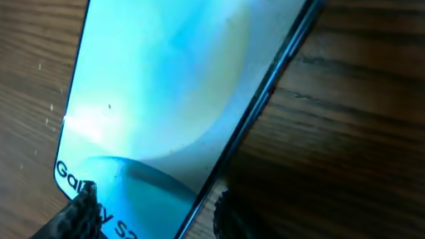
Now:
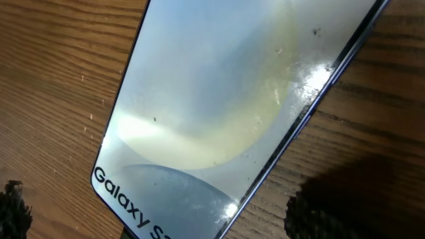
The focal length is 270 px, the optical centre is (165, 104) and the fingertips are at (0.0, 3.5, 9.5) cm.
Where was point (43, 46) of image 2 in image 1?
out of view
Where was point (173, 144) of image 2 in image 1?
[130, 133]
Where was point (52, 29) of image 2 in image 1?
[6, 14]
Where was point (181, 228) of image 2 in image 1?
[144, 223]
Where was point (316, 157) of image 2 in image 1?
[279, 139]
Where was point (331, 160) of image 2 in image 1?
[295, 142]
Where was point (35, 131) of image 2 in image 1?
out of view
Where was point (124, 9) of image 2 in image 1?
out of view
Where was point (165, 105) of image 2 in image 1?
[120, 92]
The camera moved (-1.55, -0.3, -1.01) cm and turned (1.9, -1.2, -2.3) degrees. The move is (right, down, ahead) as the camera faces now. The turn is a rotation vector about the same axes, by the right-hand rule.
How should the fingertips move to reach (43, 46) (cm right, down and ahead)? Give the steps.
Match in image 1: out of view, so can't triangulate
Estimated depth ≈ 17.3 cm
Right of the camera = (x - centre x) * depth / focal length = (43 - 165) * 17.3 / 270 = -7.8 cm
Down from the camera = (y - centre y) * depth / focal length = (46 - 104) * 17.3 / 270 = -3.7 cm
From the fingertips = (right, down, depth) - fingertips = (-7.8, -3.7, 17.3) - (0.0, 3.5, 9.5) = (-7.8, -7.2, 7.8) cm
Is that point where the fingertips would close? no
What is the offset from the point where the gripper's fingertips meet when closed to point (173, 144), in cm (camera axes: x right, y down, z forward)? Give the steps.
Match in image 1: (130, 133)
Lens distortion: small
With the camera's turn undone = (130, 133) rotated by (-1.9, 1.2, 2.3) degrees = (134, 141)
Shift in x = 134 - 173 = -39 px
Pixels from centre = 134 - 165 = -31 px
Depth = (focal length * move right - pixels from centre * move ahead) / shift = (270 * (-1.55) - (-31) * (-1.01)) / (-39) = (-418.5 - 31.31) / (-39) = -449.81 / (-39) = 11.5 cm
Right of the camera = (x - centre x) * depth / focal length = (173 - 165) * 11.5 / 270 = 0.3 cm
Down from the camera = (y - centre y) * depth / focal length = (144 - 104) * 11.5 / 270 = 1.7 cm
From the fingertips = (right, down, depth) - fingertips = (0.3, 1.7, 11.5) - (0.0, 3.5, 9.5) = (0.3, -1.8, 2.0) cm
Is that point where the fingertips would close? no
